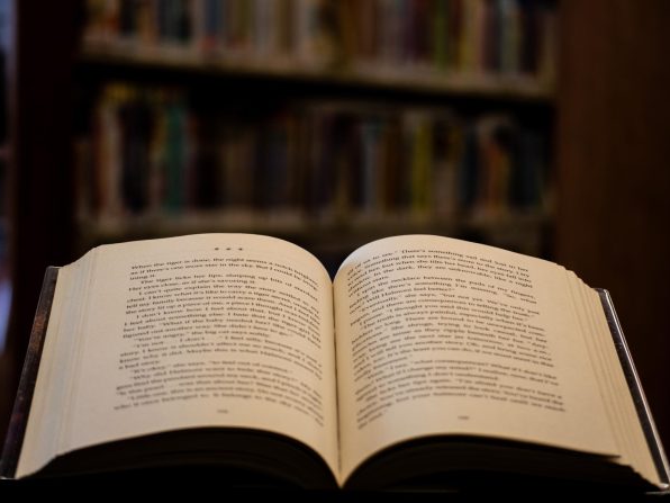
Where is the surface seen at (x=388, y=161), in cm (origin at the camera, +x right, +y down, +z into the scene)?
(12, -20, 168)

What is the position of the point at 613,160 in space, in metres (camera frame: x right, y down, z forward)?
(0.63, -0.21, 1.69)

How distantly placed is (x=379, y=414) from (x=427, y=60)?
4.37ft

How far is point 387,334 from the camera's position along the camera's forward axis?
53 centimetres

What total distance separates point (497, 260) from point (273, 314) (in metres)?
0.19

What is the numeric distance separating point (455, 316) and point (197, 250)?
20cm

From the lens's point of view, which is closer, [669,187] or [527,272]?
[527,272]

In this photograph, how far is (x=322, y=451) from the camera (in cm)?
46

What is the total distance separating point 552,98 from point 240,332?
153 cm

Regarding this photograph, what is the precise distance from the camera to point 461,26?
1724 millimetres

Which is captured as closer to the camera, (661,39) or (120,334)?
(120,334)

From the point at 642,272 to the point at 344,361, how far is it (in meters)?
1.33

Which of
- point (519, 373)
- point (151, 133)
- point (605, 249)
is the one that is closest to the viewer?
point (519, 373)

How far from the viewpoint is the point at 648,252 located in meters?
1.68

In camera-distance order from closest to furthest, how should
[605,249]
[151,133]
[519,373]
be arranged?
[519,373] < [151,133] < [605,249]

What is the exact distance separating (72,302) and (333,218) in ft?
3.50

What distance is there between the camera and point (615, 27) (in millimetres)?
1685

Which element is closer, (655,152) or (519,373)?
(519,373)

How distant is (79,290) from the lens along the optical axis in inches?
22.2

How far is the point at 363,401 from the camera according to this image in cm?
50

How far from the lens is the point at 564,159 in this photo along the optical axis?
1.70 meters

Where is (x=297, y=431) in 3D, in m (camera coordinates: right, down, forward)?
(-0.02, 0.11, 0.46)

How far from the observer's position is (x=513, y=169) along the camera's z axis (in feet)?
6.07
